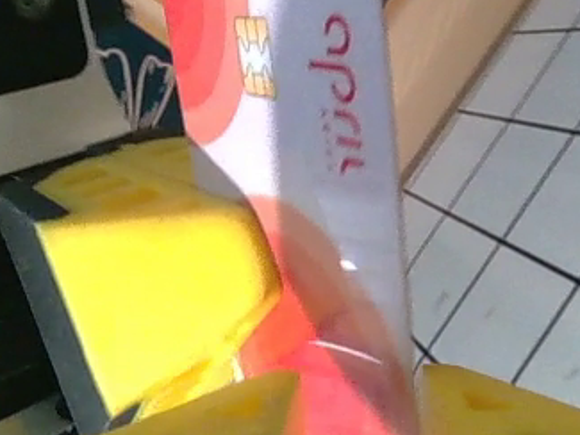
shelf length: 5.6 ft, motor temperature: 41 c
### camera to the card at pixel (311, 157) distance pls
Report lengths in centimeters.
9.2

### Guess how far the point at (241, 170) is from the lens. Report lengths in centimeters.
11.0

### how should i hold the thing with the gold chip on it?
by its edges, without bending it

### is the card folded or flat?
flat

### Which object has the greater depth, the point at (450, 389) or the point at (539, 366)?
point at (539, 366)

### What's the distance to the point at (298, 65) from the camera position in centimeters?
8.7

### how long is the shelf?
5.6 ft

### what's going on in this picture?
a white and red card with a gold chip and red lettering is close to the camera among yellow gripper parts, with a white tiled surface off to the right.

